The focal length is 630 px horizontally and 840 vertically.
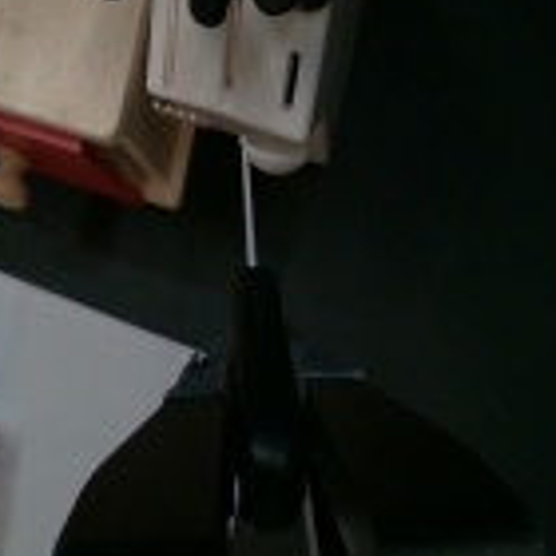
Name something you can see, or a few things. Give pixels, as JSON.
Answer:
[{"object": "knife block", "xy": [248, 21]}]

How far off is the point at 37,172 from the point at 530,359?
0.879 ft

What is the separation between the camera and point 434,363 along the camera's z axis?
31.3 cm

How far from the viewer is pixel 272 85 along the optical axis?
22.7cm

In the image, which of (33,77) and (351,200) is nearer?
(33,77)

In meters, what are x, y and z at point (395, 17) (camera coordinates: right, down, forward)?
(0.060, -0.101, 0.329)

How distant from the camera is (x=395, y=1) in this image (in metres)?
0.330

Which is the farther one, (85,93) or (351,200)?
(351,200)

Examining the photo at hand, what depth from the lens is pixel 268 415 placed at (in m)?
0.105

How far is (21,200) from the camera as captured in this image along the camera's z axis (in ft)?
0.938

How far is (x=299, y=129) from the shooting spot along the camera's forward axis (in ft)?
0.756

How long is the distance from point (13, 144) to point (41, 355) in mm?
99

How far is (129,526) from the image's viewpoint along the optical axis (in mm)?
76

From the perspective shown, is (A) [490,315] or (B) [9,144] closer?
(B) [9,144]

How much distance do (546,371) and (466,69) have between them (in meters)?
0.118

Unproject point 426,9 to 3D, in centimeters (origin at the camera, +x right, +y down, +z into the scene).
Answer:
(7.6, -10.3, 32.8)

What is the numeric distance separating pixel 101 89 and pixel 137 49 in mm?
17

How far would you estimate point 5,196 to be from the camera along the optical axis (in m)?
0.280
